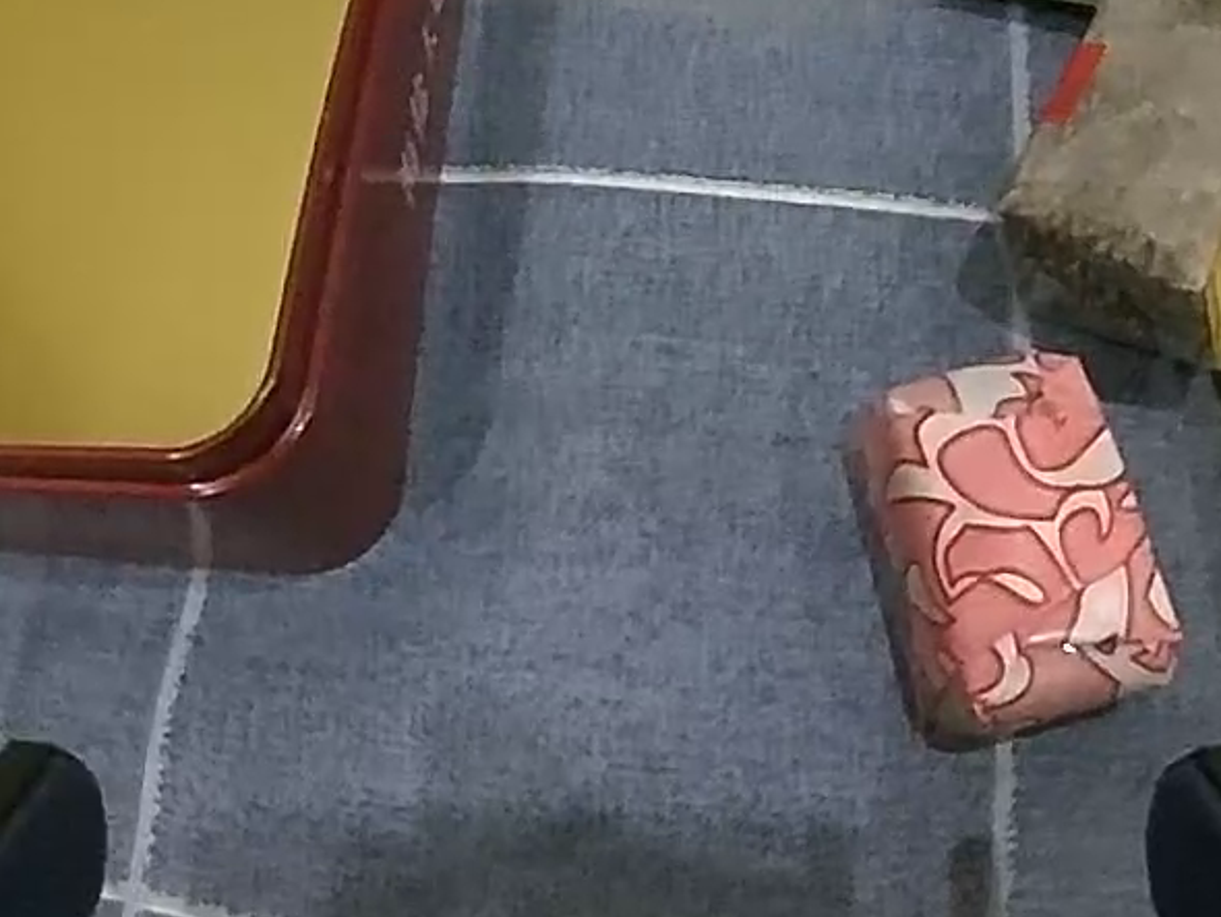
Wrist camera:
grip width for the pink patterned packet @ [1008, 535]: 3.8 cm
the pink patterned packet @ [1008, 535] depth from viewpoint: 16.0 cm
